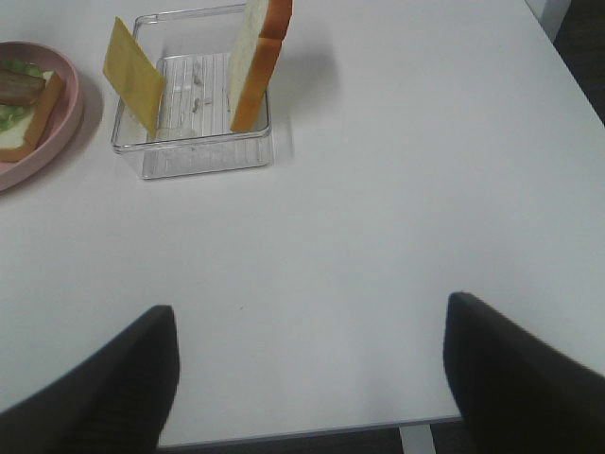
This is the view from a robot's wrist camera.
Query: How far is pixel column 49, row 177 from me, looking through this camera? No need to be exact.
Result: About 17 inches.
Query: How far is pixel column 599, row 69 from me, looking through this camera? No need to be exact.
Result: About 59 inches.
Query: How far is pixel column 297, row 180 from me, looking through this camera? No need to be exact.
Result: About 17 inches.
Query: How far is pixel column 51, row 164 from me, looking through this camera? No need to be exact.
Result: About 18 inches.
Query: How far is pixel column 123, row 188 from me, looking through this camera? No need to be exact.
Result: About 17 inches.
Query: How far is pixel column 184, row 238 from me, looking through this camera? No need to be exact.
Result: About 15 inches.
